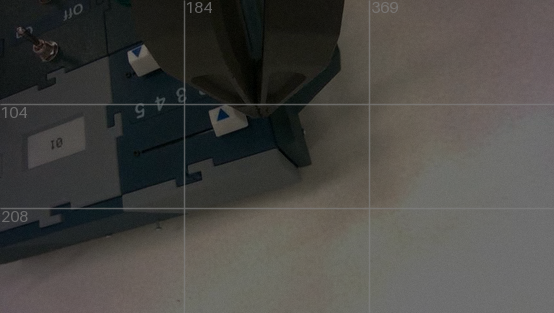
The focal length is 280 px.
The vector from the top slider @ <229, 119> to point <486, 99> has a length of 19.7cm.
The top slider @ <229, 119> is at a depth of 14.8cm.
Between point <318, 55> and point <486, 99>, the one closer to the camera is point <318, 55>.
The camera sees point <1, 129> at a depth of 20.5cm.
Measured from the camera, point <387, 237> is 21.0cm away.
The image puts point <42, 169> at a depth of 18.9cm.
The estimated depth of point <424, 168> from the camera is 21.4cm.
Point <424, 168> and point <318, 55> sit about 17.3cm from each other.
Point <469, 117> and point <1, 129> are 34.8cm apart.
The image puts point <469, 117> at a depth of 21.3cm.
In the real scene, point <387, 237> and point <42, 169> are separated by 24.7cm, point to point.
